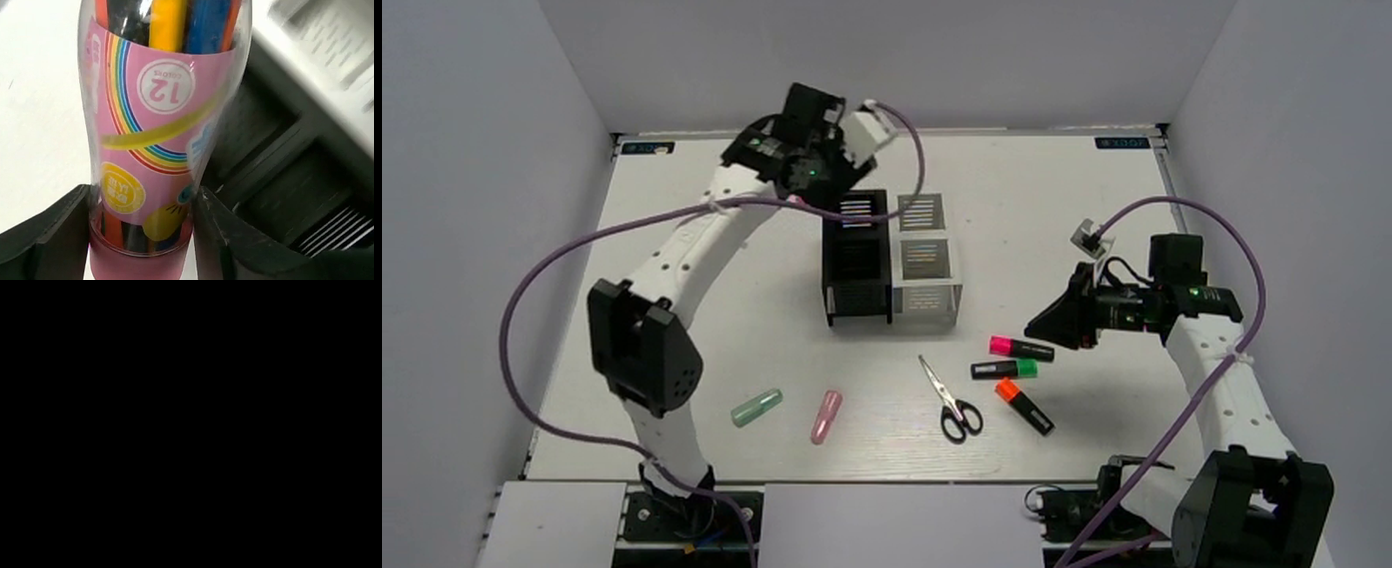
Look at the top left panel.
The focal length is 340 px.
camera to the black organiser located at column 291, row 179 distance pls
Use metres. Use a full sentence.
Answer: Seen from the camera, the black organiser located at column 291, row 179 lies at a depth of 0.256m.
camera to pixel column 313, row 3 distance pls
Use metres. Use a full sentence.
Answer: Seen from the camera, pixel column 313, row 3 lies at a depth of 0.334m.
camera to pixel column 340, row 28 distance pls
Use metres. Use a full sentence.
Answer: Seen from the camera, pixel column 340, row 28 lies at a depth of 0.343m.
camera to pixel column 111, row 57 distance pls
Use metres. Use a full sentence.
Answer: Seen from the camera, pixel column 111, row 57 lies at a depth of 0.083m.
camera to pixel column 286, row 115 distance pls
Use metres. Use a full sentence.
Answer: Seen from the camera, pixel column 286, row 115 lies at a depth of 0.246m.
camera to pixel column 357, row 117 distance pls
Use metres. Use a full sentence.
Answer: Seen from the camera, pixel column 357, row 117 lies at a depth of 0.234m.
